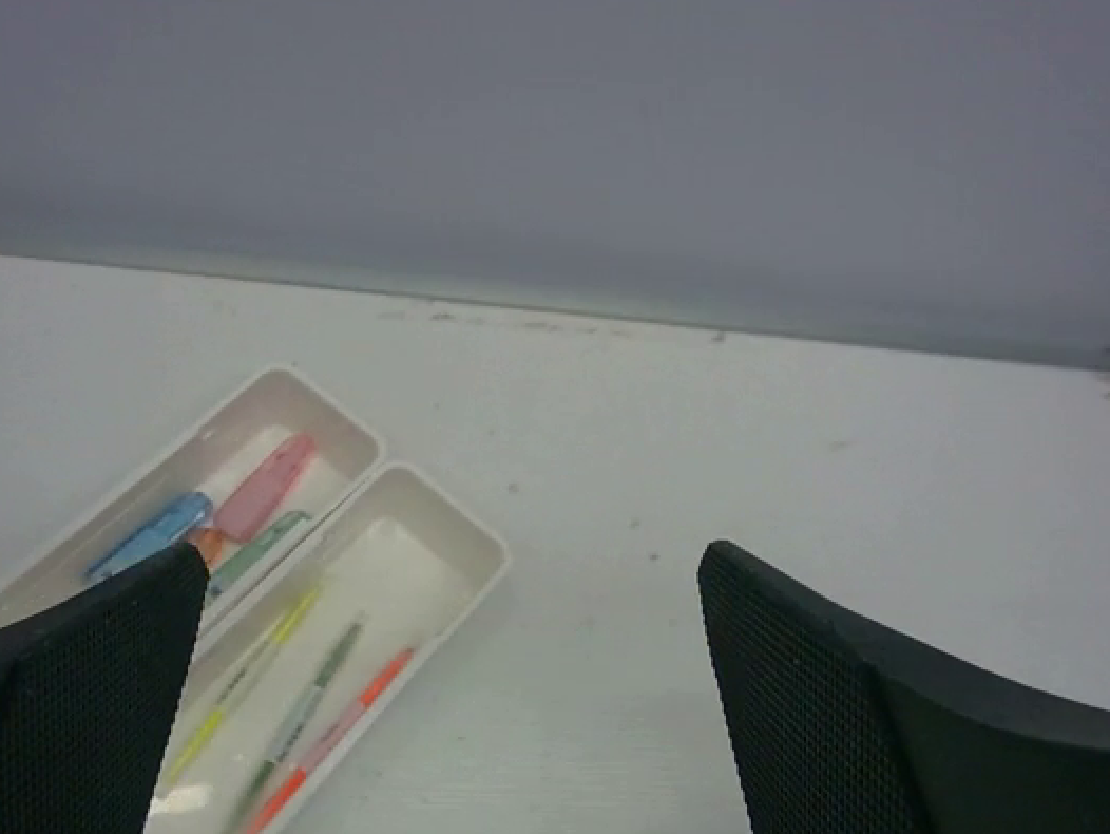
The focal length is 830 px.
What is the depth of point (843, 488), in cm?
66.2
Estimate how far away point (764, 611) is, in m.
0.119
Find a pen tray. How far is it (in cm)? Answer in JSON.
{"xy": [402, 558], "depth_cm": 54.2}
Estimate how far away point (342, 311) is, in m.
0.636
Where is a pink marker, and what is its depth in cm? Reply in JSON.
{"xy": [256, 499], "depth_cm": 53.1}
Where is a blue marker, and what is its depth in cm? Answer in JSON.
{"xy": [186, 512], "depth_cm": 51.4}
